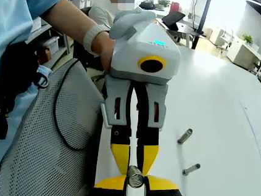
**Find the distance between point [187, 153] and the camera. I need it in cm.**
Around 28.0 centimetres.

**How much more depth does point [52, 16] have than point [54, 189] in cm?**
Around 5.0 centimetres.

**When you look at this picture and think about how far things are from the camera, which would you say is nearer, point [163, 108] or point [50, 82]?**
Point [163, 108].

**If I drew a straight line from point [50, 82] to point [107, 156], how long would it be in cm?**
Around 19.3 centimetres.

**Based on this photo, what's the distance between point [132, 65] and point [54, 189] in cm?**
Around 24.6 centimetres.

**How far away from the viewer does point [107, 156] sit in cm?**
Around 26.0 centimetres.

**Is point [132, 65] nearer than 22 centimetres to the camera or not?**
Yes.

